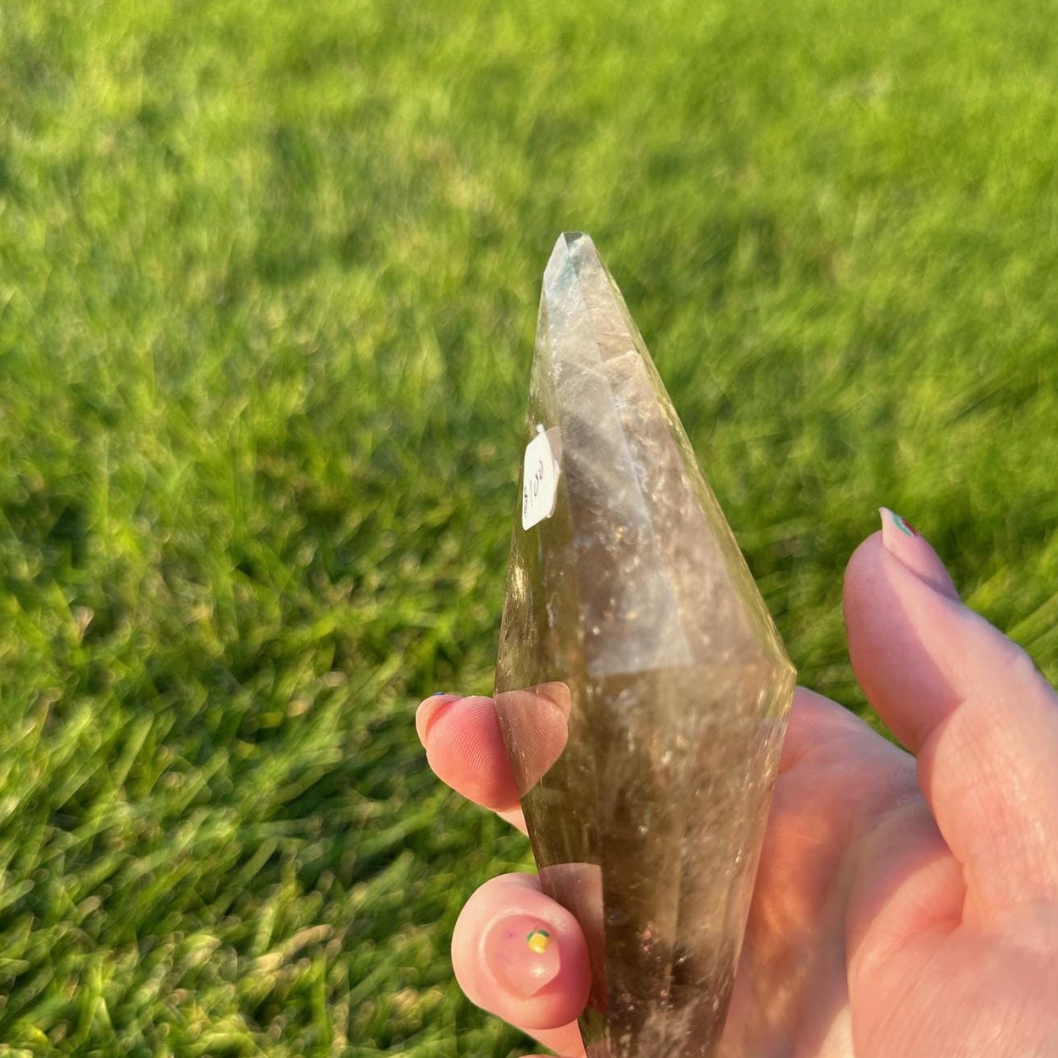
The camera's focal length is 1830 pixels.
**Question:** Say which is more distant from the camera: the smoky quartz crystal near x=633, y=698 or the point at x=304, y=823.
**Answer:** The point at x=304, y=823.

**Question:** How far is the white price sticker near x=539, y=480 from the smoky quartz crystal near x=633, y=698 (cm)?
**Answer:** 3 cm.

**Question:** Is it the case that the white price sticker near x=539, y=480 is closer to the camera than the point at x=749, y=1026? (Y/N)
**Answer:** Y.

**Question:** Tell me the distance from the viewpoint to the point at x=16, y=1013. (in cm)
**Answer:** 27 cm.

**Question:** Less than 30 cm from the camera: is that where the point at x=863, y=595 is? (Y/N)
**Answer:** Y.

